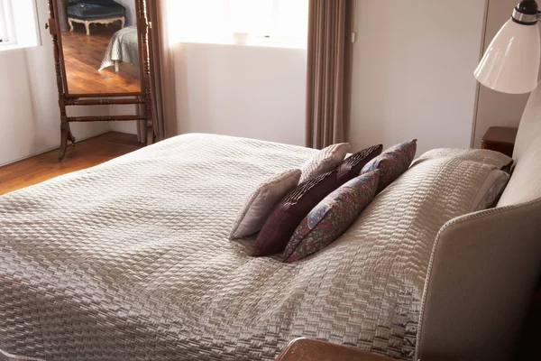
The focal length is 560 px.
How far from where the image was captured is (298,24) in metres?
4.11

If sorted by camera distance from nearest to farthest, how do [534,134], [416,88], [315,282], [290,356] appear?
[290,356] → [315,282] → [534,134] → [416,88]

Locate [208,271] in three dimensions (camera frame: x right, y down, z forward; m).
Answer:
(-0.18, 0.27, 1.63)

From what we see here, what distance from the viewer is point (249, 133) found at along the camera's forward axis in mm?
4504

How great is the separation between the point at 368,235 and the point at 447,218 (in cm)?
23

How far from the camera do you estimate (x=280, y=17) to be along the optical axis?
4.15m

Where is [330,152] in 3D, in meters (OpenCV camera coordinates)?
(0.22, -0.10, 2.06)

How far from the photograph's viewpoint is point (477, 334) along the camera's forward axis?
1191 mm

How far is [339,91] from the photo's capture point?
3867 mm

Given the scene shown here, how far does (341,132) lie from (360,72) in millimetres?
433

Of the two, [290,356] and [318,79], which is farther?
[318,79]

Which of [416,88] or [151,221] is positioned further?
[416,88]

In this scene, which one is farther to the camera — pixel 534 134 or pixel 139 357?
pixel 534 134

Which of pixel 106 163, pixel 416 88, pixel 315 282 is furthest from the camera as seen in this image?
pixel 416 88

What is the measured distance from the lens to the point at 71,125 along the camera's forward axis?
479 cm

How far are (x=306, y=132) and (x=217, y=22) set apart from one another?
119cm

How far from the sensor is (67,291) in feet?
5.22

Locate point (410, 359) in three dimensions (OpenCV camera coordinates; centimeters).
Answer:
(31, 40, 124)

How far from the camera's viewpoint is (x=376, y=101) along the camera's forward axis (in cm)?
391

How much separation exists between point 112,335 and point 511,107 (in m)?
2.30

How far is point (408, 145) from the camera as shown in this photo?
2059 mm

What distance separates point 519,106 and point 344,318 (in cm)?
204

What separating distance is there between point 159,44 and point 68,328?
331cm
